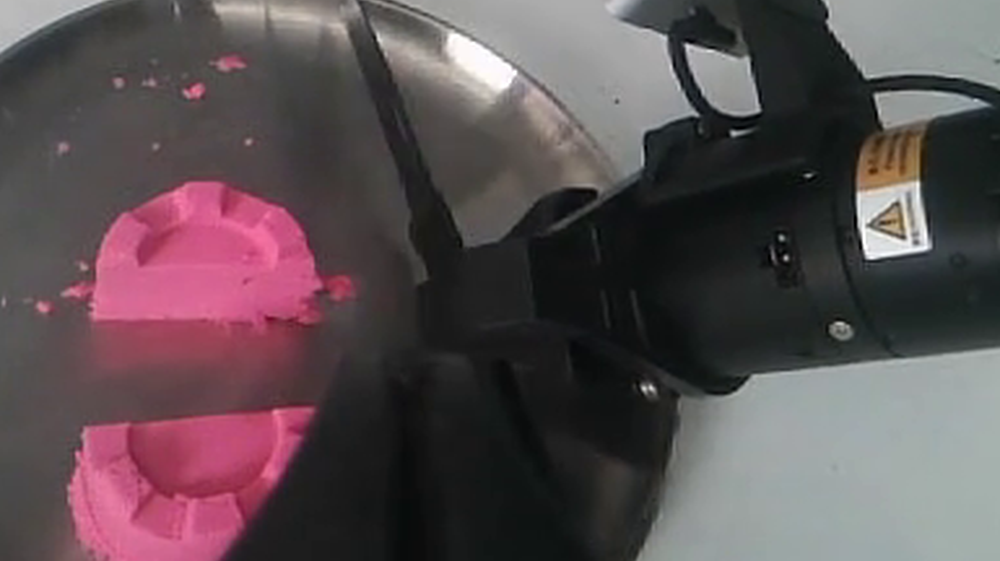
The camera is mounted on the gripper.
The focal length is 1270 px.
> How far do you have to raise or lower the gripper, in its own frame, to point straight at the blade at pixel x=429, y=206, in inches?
4.1 in down.
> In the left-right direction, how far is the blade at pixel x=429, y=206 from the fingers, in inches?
0.5 in right.
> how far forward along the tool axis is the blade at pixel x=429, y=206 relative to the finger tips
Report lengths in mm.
About 275 mm.
